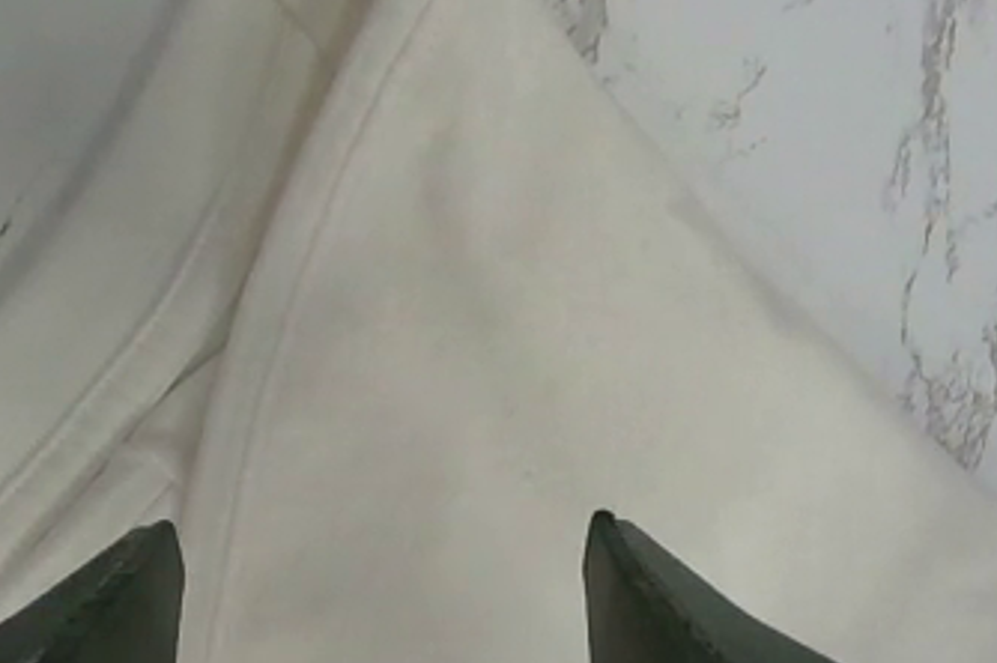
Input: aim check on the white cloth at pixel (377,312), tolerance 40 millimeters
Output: yep
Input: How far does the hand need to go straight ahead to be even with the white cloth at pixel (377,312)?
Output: approximately 59 millimeters
